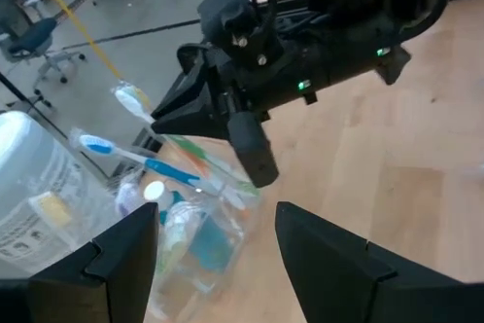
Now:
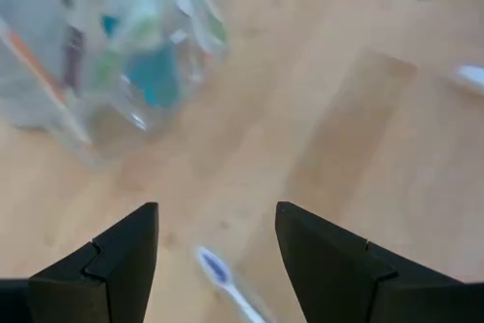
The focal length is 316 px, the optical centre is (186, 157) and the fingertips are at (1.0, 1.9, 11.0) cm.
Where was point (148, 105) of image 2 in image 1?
[208, 271]
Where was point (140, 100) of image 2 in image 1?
[199, 268]
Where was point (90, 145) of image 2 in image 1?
[166, 320]
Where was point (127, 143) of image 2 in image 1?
[196, 308]
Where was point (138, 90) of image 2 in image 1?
[195, 262]
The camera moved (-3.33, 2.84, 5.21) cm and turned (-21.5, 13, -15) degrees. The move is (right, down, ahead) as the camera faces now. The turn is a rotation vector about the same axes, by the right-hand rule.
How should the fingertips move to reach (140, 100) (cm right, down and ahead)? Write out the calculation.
Same point in image 1: (199, 268)
Lens distortion: small
With the camera's turn undone = (199, 268) rotated by (21.5, -13, 15) degrees = (115, 137)
Parallax in y = 137 − 100 = 37 px
Pixels from centre = 137 − 157 = -20 px
Depth = (focal length × move down − pixels from centre × move ahead) ÷ parallax = (316 × 2.84 − (-20) × 5.21) ÷ 37 = (897.44 − (-104.2)) ÷ 37 = 1001.64 ÷ 37 = 27.1 cm
Right of the camera = (x − centre x) × depth ÷ focal length = (140 − 186) × 27.1 ÷ 316 = -3.9 cm
Down from the camera = (y − centre y) × depth ÷ focal length = (100 − 157) × 27.1 ÷ 316 = -4.9 cm
Offset = (right, down, depth) − fingertips = (-3.9, -4.9, 27.1) − (1.0, 1.9, 11.0) = (-4.9, -6.8, 16.1) cm
Between the fingers? no
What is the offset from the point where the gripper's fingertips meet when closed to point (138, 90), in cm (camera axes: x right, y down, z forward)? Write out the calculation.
Same point in image 1: (195, 262)
Lens distortion: small
With the camera's turn undone = (195, 262) rotated by (21.5, -13, 15) degrees = (112, 131)
Parallax in y = 131 − 90 = 41 px
Pixels from centre = 131 − 157 = -26 px
Depth = (focal length × move down − pixels from centre × move ahead) ÷ parallax = (316 × 2.84 − (-26) × 5.21) ÷ 41 = (897.44 − (-135.46)) ÷ 41 = 1032.9 ÷ 41 = 25.2 cm
Right of the camera = (x − centre x) × depth ÷ focal length = (138 − 186) × 25.2 ÷ 316 = -3.8 cm
Down from the camera = (y − centre y) × depth ÷ focal length = (90 − 157) × 25.2 ÷ 316 = -5.3 cm
Offset = (right, down, depth) − fingertips = (-3.8, -5.3, 25.2) − (1.0, 1.9, 11.0) = (-4.8, -7.2, 14.2) cm
Between the fingers? no
